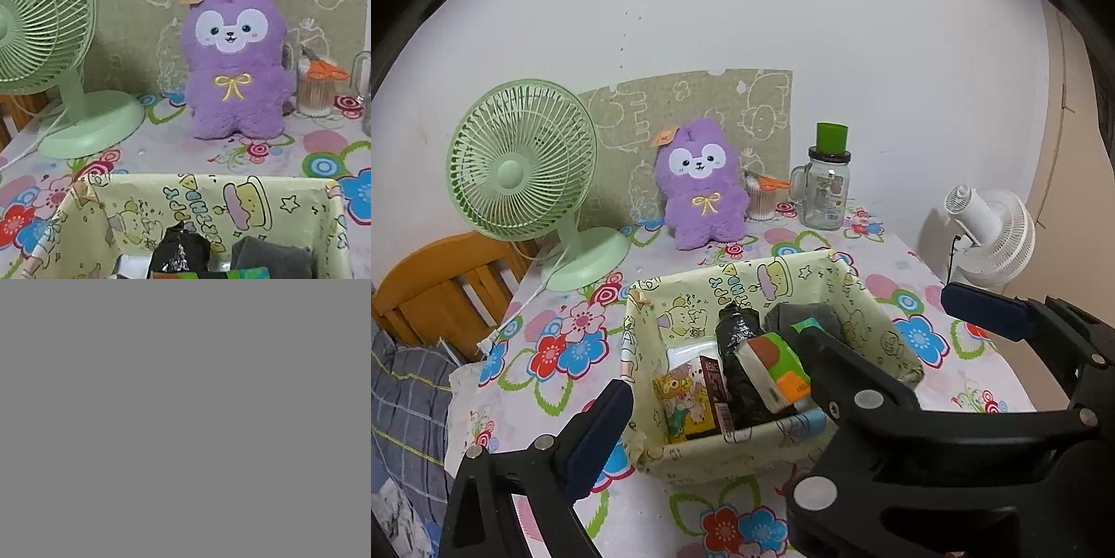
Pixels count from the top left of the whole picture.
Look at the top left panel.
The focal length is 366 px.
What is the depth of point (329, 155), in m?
0.43
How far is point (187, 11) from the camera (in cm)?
49.9
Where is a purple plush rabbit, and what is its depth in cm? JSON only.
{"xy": [236, 60], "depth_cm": 42.1}
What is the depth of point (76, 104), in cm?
48.2
